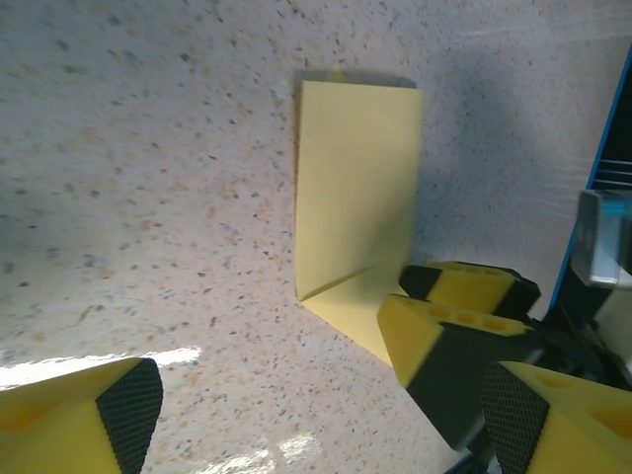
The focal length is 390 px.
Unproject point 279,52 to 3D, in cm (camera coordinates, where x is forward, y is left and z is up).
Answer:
(14.8, 1.4, 7.1)

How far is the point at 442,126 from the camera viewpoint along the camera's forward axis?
249 millimetres

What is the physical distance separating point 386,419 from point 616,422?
0.807ft

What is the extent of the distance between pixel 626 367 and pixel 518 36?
0.260 m

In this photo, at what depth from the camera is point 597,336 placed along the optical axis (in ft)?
0.608

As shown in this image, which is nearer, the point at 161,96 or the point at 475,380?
the point at 161,96

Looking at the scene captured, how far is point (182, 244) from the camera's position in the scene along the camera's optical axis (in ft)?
0.451

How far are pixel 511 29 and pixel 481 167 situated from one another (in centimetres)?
10.5

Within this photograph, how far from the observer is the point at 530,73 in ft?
1.106

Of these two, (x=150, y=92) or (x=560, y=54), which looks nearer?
(x=150, y=92)

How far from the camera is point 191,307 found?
0.480ft

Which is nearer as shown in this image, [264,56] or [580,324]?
[264,56]

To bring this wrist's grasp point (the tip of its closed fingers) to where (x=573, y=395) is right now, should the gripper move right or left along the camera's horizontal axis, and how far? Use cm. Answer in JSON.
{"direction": "right", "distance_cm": 4.7}

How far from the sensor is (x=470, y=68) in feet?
0.844

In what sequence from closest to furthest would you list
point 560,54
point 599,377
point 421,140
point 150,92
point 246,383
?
point 150,92 < point 599,377 < point 246,383 < point 421,140 < point 560,54

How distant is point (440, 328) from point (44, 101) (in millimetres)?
155

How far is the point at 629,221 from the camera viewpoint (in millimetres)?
154

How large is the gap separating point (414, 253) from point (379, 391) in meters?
0.102

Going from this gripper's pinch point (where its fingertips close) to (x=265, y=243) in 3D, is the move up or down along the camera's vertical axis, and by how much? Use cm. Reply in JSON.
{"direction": "up", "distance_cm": 3.1}

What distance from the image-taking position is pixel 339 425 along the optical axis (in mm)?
244

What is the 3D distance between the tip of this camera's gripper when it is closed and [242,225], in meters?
0.079

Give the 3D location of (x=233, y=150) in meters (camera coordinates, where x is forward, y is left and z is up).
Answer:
(0.144, 0.031, 0.032)

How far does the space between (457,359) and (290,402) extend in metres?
0.093

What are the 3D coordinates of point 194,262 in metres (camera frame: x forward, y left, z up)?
(0.143, 0.045, -0.010)

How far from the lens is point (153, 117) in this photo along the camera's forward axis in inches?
4.74

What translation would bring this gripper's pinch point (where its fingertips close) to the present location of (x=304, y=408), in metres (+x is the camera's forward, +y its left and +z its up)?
(0.121, 0.008, -0.062)

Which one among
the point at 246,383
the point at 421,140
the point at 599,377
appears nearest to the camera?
the point at 599,377
